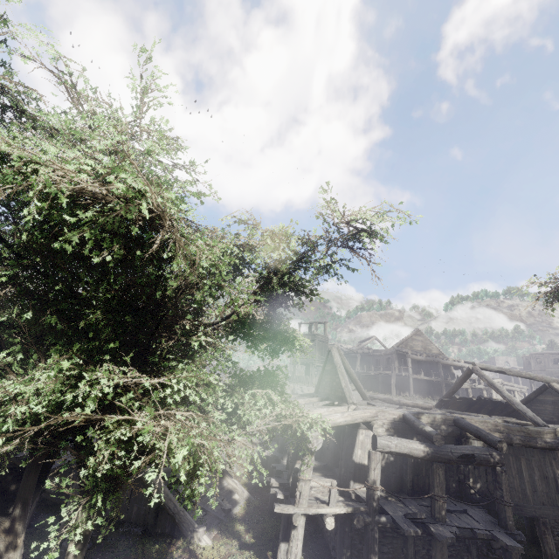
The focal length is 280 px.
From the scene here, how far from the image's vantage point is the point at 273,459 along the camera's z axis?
1939cm

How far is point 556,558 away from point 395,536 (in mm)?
6319

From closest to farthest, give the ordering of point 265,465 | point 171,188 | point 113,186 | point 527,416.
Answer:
1. point 113,186
2. point 171,188
3. point 527,416
4. point 265,465

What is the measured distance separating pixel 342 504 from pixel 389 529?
3.24 meters

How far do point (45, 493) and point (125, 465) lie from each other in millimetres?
13945

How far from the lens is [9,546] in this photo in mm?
5465

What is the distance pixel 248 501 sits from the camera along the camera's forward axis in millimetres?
15492

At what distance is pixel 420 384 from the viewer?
34188mm

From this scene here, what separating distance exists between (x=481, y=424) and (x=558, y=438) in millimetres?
3529

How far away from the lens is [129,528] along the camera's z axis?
12.4m

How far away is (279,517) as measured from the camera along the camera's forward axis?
13359mm

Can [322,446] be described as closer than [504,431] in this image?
No

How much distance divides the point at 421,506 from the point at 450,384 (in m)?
28.6

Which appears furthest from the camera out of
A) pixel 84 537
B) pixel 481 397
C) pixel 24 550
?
pixel 481 397

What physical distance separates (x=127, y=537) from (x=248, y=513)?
5.56 metres

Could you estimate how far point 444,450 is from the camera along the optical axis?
9969 mm

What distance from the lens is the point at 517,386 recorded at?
38500mm

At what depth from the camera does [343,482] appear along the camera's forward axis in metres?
11.2

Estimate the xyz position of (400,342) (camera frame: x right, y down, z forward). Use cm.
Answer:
(1543, 808, 3566)

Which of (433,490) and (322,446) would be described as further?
(322,446)

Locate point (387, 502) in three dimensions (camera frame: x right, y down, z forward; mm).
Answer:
(3965, 8203, 10273)

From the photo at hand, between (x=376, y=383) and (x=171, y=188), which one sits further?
(x=376, y=383)

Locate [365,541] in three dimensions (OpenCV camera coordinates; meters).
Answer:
(2.73, 8.30, 8.87)
